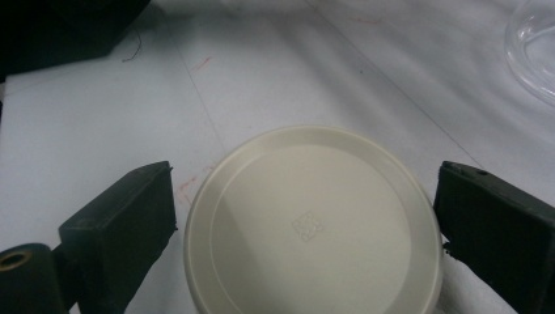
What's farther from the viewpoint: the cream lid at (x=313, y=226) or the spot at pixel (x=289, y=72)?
The spot at pixel (x=289, y=72).
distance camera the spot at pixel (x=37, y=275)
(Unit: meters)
0.050m.
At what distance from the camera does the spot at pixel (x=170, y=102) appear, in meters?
0.154m.
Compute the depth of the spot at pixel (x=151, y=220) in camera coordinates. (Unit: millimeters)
76mm.
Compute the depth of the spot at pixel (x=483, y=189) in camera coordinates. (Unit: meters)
0.069m.
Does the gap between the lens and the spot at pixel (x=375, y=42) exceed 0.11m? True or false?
True.
